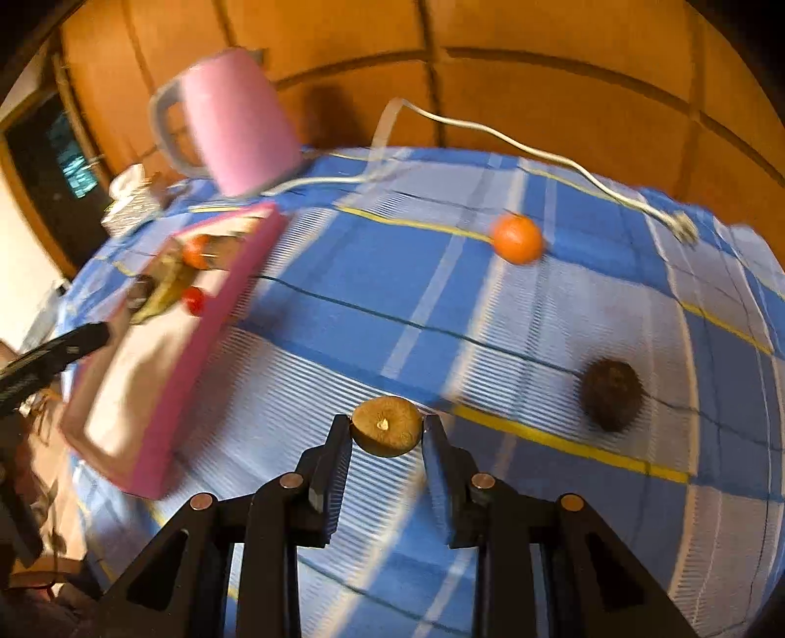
If you stood in front of the camera looking at it, would the pink kettle be on your right?
1: no
2: yes
-> 2
After rotating the image 360 degrees, is the pink kettle on the right or left of the orange at x=519, y=242?
1: right
2: left
-> 2
To hold on to the orange at x=519, y=242 with a single half-width crop, which side should I cut away, left or right?
1: left
2: right
-> 1
If y increases upward from the bottom of the image, is the y of the pink kettle minus the y of the brown fruit at x=385, y=424 positive or negative?
1: positive
2: negative
-> 1
For the pink kettle and the brown fruit at x=385, y=424 to be equally far from the camera by moving only the pink kettle, should the pink kettle go away from the camera or toward the camera?
1: away from the camera
2: toward the camera
-> 2
Calling sorted(objects, key=lambda o: o.y) on pixel coordinates with y pointing down, which is first, the brown fruit at x=385, y=424 or the orange at x=519, y=242?
1: the brown fruit
2: the orange
-> 2
